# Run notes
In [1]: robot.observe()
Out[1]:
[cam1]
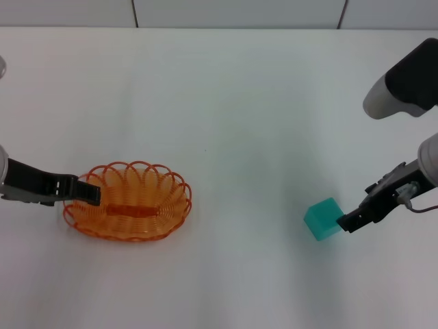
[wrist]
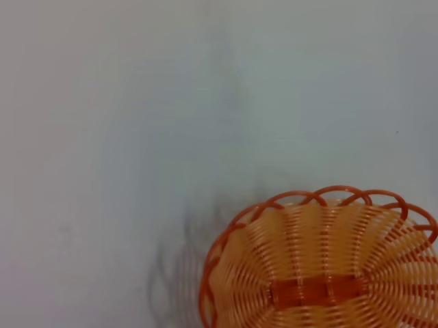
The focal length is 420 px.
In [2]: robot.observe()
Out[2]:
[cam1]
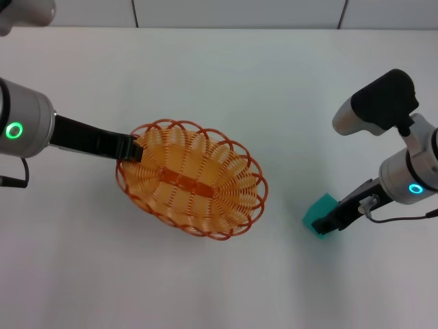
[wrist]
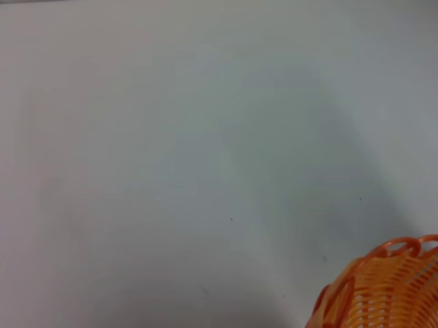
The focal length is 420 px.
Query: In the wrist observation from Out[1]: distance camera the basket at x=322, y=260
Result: Around 26.4 cm.
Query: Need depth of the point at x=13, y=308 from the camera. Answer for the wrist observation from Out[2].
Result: It's about 28.7 cm away.
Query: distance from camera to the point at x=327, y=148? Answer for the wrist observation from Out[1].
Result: Close to 29.7 cm.
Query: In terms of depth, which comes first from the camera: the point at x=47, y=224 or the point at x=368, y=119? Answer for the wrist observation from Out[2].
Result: Should be the point at x=47, y=224.
